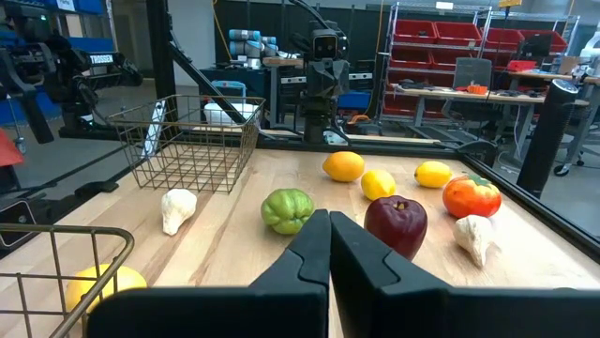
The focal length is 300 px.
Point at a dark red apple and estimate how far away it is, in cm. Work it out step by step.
Position in the image: (397, 215)
Edges: (371, 203), (423, 237)
Size in the image = √((423 - 371)² + (237 - 203)²) = 62 px
Real size ≈ 6.7 cm
Depth = focal length × real size / size in the image = 300 × 6.7 / 62 = 32.4 cm
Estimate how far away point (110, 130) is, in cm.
76.7
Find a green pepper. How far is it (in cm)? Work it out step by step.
Position in the image: (288, 207)
Edges: (272, 228), (300, 191)
Size in the image = √((300 - 272)² + (228 - 191)²) = 46 px
Real size ≈ 6.1 cm
Depth = focal length × real size / size in the image = 300 × 6.1 / 46 = 39.8 cm
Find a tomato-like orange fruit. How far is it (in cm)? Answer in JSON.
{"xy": [472, 195], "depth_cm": 45.1}
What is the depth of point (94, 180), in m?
0.534
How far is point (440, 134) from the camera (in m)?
2.443
